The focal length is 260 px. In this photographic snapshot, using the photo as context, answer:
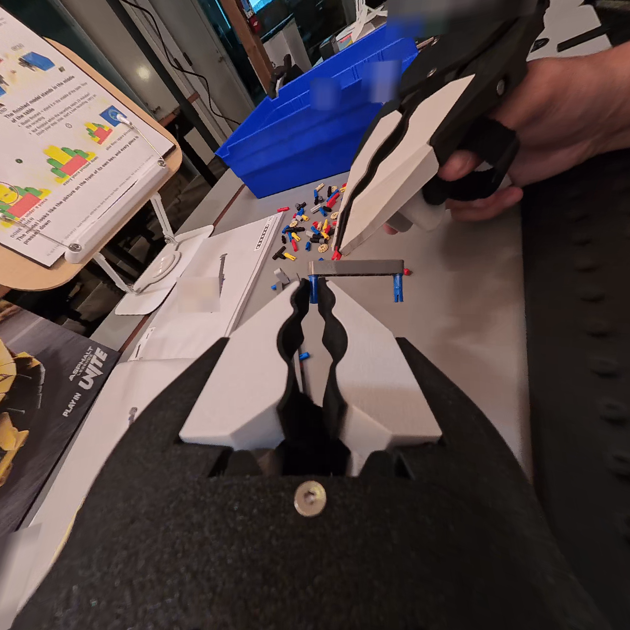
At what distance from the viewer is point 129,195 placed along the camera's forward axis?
390 mm

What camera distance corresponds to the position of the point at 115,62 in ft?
10.988

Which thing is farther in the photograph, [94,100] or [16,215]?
[94,100]

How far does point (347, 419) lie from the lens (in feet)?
0.228

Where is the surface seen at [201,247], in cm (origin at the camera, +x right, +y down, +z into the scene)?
(-21.5, -12.7, 50.0)

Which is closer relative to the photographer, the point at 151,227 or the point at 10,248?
the point at 10,248

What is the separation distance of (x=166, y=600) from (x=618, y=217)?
25.9 cm

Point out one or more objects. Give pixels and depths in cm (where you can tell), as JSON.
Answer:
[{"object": "grey table", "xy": [460, 324], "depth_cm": 18.9}, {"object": "short grey Lego beam", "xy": [356, 268], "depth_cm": 15.3}, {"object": "blue plastic pin", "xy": [313, 289]}]

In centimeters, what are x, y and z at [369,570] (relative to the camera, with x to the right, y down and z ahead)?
(0.9, 4.0, 4.1)

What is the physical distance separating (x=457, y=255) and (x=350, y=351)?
7.24 inches

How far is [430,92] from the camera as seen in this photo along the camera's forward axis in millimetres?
155

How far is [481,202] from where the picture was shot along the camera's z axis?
0.184 metres

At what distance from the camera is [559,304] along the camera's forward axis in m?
0.150

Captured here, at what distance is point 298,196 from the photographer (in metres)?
0.441

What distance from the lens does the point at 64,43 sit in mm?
3012

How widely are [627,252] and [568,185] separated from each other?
0.073 meters

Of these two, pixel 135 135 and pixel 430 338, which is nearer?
pixel 430 338

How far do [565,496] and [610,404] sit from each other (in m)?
0.045
